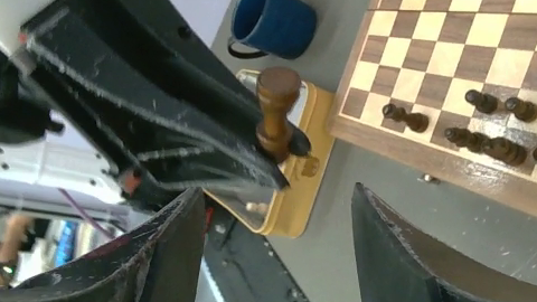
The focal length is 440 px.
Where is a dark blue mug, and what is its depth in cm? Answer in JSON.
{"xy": [272, 21], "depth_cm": 55.7}
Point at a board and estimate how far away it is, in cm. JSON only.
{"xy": [528, 10], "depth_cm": 33.6}
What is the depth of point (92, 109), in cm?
20.1
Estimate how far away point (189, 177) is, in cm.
22.6
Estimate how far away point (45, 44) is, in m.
0.18
